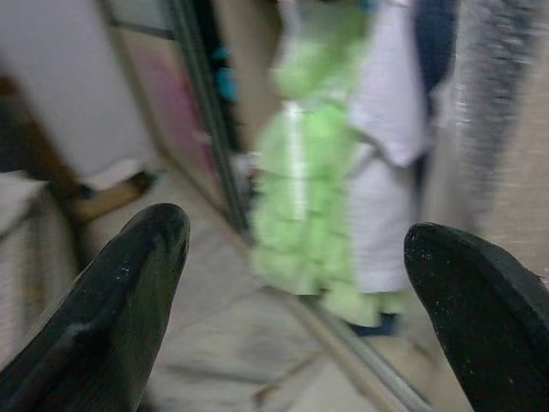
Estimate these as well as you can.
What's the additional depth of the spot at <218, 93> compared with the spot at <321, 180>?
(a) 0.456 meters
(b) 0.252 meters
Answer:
b
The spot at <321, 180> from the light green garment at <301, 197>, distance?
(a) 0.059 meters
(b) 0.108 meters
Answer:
a
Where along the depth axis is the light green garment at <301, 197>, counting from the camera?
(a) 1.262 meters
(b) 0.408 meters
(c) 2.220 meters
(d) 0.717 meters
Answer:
d
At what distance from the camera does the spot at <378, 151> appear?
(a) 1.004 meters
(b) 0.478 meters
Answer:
b
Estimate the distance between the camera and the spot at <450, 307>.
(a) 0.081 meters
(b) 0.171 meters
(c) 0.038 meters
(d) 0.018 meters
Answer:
a
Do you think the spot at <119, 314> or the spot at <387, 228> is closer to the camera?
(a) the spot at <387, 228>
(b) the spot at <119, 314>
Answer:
b
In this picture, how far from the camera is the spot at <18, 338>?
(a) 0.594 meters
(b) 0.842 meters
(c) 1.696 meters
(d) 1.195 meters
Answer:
a
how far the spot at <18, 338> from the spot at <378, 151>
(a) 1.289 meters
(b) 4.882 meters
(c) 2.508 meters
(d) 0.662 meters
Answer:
d
